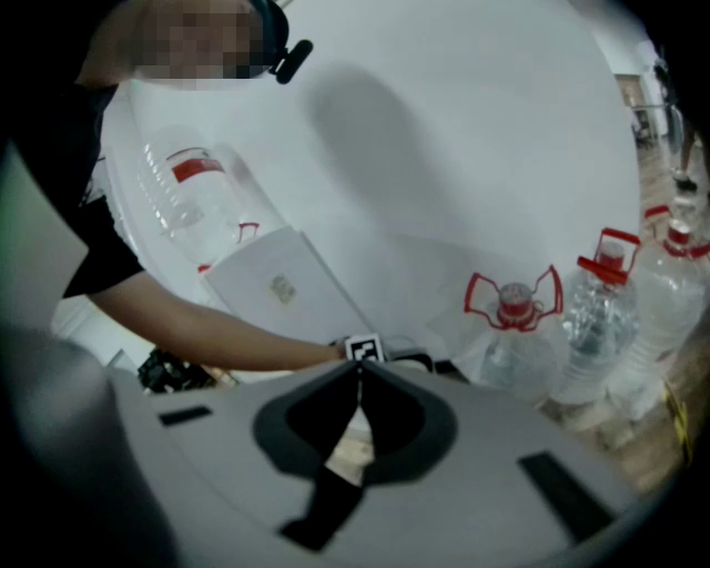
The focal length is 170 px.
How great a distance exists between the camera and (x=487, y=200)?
28.3cm

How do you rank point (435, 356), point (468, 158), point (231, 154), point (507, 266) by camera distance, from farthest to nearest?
point (435, 356), point (231, 154), point (507, 266), point (468, 158)

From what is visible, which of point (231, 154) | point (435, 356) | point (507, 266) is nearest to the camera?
point (507, 266)

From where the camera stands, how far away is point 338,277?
0.521m

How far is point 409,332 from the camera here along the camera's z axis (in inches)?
22.25

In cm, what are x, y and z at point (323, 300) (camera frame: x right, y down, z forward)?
(-9.9, 5.1, 45.8)

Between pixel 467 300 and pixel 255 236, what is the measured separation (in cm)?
50.8

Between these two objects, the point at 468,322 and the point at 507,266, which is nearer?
the point at 507,266

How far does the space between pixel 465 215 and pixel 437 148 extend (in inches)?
6.04

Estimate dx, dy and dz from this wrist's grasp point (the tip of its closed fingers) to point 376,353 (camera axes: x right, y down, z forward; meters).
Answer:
(0.040, 0.082, 0.193)

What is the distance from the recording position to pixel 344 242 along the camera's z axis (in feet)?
1.462

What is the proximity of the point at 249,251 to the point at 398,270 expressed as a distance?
36.6 centimetres

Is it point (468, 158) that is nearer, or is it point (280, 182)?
point (468, 158)

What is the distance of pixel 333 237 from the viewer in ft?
1.468

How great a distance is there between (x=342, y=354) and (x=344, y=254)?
26.8 cm

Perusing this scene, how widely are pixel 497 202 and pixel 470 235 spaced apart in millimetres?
95

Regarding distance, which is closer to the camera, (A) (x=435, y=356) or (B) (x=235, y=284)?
(B) (x=235, y=284)

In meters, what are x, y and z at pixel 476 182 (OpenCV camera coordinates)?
(0.241, -0.204, 0.272)

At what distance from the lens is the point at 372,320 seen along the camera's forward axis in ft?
1.913

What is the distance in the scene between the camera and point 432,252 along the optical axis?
0.389 m

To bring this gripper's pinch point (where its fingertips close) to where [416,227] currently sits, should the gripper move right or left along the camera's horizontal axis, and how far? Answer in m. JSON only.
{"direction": "right", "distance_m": 0.141}

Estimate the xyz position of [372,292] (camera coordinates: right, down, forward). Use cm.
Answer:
(4.1, 3.2, 51.3)

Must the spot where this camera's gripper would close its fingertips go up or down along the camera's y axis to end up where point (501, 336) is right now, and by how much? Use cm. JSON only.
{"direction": "down", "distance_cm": 5.0}

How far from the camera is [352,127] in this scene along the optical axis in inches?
11.04

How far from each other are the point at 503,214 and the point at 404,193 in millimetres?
226

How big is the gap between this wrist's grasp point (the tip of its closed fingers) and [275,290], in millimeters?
300

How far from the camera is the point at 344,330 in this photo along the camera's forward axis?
0.494 metres
